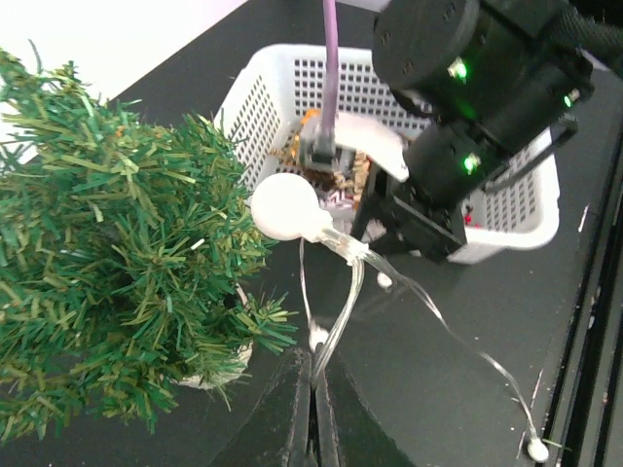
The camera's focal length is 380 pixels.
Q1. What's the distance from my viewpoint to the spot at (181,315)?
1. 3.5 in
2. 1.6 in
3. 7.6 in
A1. 3

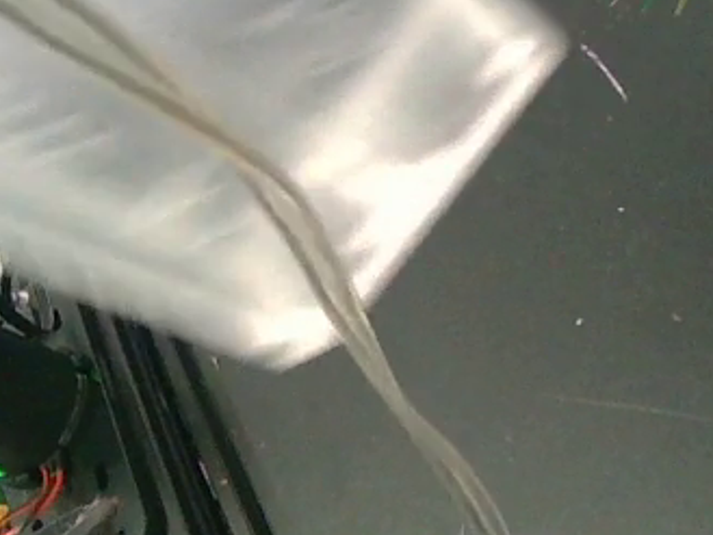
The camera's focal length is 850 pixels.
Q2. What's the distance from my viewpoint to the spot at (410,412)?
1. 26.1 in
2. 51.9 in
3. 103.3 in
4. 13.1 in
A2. 4

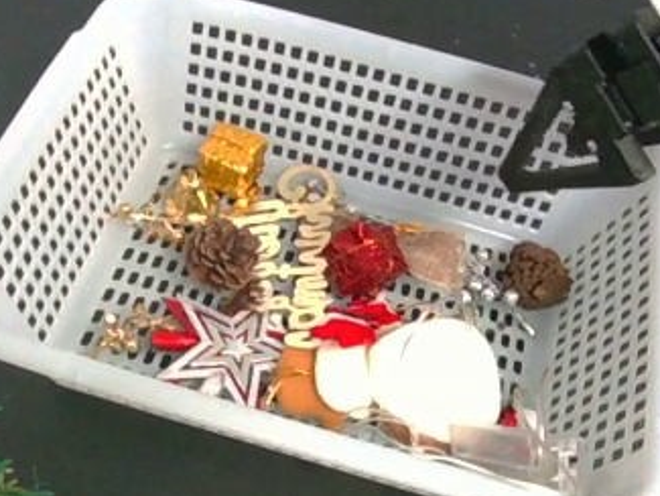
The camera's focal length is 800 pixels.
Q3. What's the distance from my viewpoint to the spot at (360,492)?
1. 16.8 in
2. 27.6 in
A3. 1

